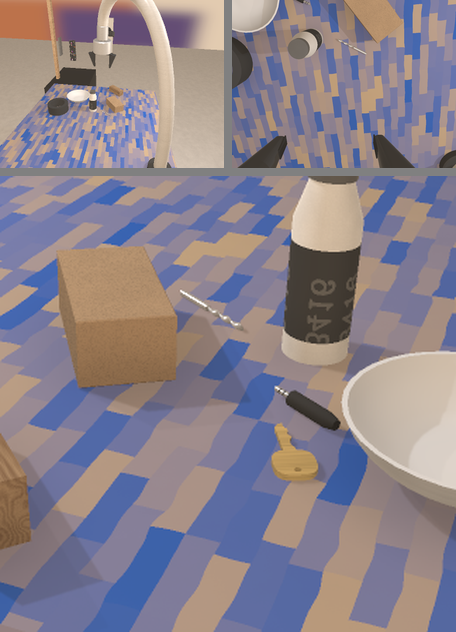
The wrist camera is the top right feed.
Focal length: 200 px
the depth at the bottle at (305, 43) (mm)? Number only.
285
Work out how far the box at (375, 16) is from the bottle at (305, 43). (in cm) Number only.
14.4
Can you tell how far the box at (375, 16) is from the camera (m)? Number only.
0.349
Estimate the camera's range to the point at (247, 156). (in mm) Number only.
514
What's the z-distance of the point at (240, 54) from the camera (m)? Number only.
0.387
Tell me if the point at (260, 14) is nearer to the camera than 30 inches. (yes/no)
Yes
